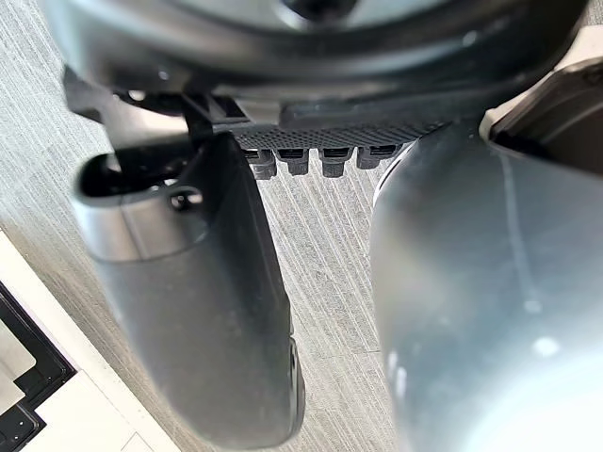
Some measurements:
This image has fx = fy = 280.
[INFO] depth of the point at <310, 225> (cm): 69.9
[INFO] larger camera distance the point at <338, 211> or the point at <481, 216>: point at <338, 211>
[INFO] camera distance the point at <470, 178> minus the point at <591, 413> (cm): 3.4
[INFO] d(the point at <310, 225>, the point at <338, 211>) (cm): 8.2
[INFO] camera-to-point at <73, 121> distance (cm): 78.0
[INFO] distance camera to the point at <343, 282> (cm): 74.0
